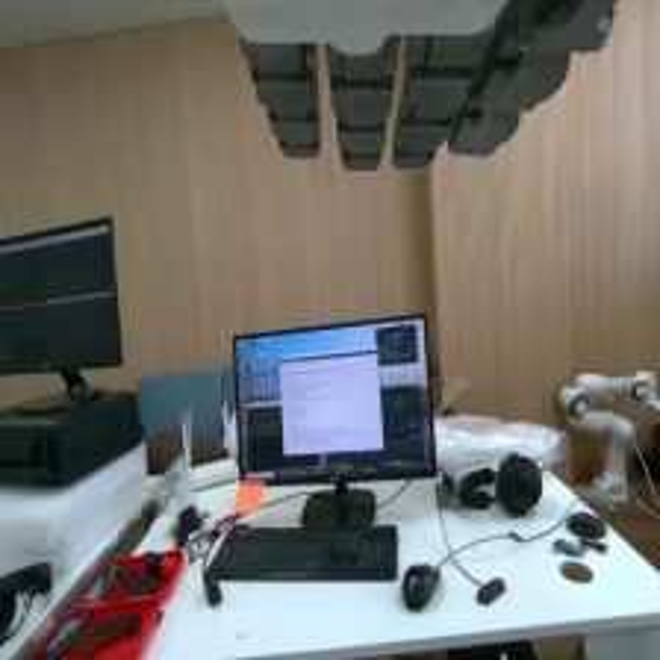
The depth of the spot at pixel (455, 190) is 8.4 ft.
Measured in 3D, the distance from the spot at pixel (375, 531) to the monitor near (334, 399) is 0.9 ft.
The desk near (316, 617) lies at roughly 2.6 ft from the camera.
